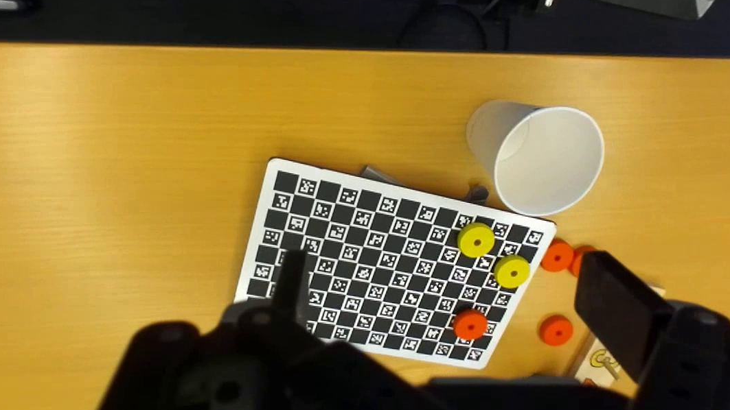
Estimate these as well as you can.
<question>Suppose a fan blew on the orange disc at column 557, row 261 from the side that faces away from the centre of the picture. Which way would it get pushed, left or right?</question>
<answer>Left.</answer>
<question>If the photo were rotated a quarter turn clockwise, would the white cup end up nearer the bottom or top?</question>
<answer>Bottom.</answer>
